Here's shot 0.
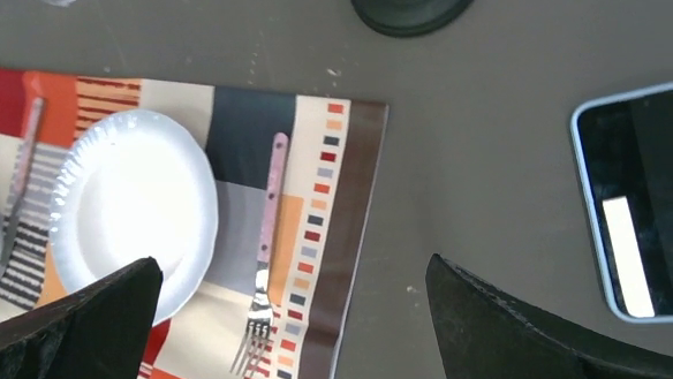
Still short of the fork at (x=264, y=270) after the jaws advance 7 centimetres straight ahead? Yes
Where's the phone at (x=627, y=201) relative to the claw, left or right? Right
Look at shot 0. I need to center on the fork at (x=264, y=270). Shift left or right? Left
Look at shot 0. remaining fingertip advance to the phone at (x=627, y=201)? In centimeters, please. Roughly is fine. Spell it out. Eleven centimetres
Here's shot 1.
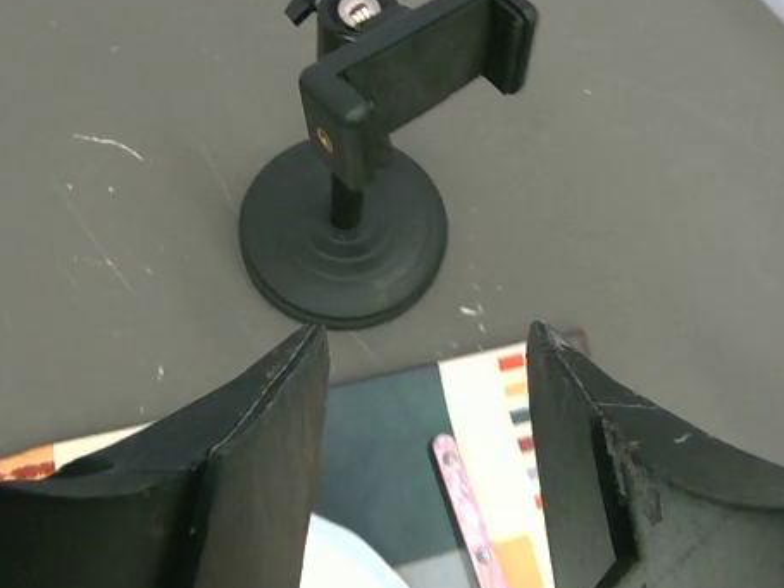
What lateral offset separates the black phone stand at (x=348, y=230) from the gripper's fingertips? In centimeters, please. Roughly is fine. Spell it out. Four centimetres to the left
